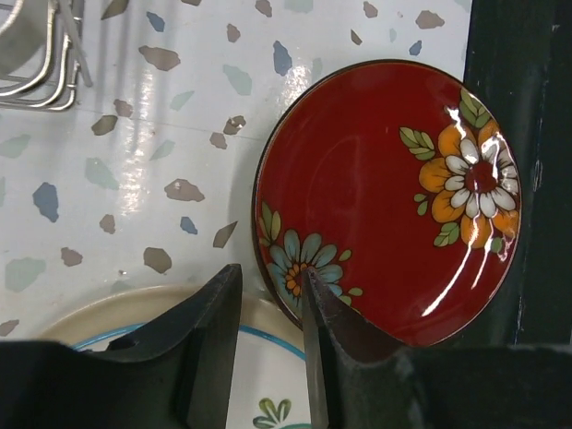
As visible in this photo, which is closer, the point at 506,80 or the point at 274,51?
the point at 274,51

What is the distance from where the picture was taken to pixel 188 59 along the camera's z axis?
195mm

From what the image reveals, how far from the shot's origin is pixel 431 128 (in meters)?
0.20

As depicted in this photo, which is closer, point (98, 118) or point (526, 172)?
point (98, 118)

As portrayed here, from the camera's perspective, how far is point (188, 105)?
7.70 inches

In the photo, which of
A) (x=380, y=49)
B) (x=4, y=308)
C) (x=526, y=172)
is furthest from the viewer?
(x=526, y=172)

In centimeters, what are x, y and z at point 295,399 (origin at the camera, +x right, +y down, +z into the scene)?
(0.5, 10.0, 19.4)

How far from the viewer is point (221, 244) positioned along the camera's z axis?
20.1 cm

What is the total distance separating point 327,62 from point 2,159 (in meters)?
0.18

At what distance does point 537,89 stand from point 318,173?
179 millimetres

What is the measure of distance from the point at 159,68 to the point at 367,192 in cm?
13.1

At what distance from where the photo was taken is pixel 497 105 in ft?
0.79

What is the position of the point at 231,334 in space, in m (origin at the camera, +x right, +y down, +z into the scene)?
(-0.018, 0.039, 0.117)

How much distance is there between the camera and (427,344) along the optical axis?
0.20 meters

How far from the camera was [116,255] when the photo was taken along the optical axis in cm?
18.9

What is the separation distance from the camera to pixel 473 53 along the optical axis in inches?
9.30

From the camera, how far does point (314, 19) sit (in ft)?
0.69

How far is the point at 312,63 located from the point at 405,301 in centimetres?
14.8

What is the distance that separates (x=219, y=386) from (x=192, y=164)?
5.01 inches

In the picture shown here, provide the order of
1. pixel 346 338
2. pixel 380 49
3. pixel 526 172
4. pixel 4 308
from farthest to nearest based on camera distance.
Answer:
pixel 526 172 → pixel 380 49 → pixel 4 308 → pixel 346 338

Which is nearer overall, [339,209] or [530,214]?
[339,209]

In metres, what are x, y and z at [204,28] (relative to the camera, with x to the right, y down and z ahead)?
(-0.045, -0.102, 0.196)

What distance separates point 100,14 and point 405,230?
7.88 inches
